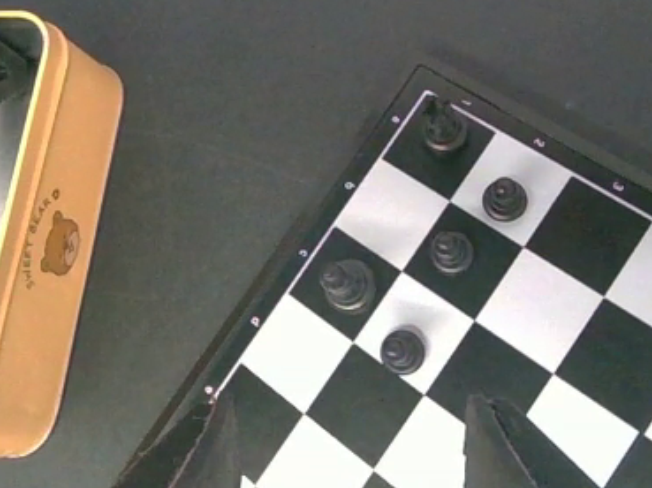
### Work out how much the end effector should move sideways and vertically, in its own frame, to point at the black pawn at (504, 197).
5.6 cm right; 3.6 cm down.

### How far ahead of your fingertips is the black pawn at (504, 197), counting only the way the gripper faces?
15.1 cm.

